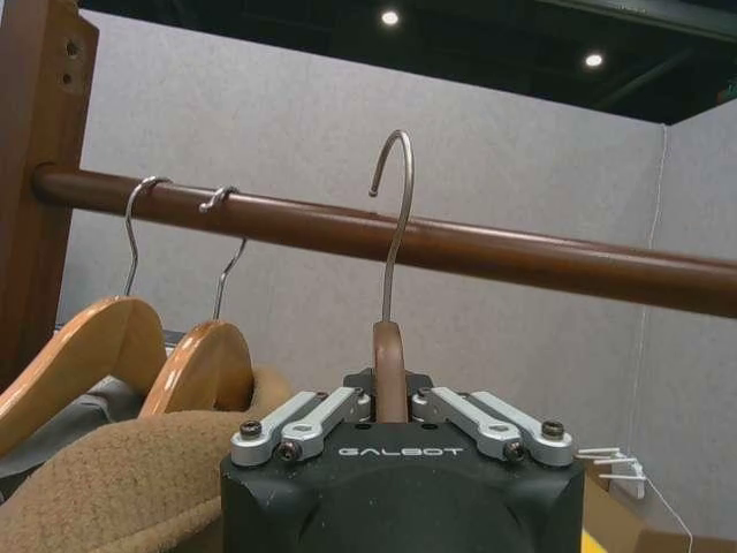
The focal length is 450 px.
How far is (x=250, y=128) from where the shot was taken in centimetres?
164.2

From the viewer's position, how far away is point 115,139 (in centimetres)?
161.1

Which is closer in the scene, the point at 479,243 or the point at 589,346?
the point at 479,243

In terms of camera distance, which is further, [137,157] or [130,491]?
[137,157]

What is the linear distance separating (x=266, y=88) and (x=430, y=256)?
162.3cm

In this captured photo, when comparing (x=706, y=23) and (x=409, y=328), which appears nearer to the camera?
(x=409, y=328)

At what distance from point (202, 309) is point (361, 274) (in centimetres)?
59.7

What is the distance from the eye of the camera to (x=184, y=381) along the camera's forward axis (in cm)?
22.3

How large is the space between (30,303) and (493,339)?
162.0cm

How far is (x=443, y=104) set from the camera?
1.684 metres

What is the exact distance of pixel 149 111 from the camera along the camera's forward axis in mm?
1617

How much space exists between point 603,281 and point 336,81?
164.3cm

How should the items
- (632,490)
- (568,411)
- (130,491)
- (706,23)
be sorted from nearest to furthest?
(130,491)
(632,490)
(568,411)
(706,23)

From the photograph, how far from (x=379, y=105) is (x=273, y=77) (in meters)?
0.399

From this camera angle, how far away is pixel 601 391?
1.694 metres

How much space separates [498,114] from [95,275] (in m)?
1.586

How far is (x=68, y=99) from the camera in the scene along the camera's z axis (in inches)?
11.35

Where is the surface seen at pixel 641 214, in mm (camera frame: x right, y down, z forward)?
(1059, -249, 1705)

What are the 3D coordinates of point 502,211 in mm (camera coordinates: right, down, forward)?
(526, -260, 1705)

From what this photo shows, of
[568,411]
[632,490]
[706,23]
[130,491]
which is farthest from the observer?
[706,23]

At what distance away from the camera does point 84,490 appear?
0.518ft

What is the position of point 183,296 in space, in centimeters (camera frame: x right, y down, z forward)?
(-65.7, 6.0, 164.7)

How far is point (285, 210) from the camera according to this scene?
24.5 cm
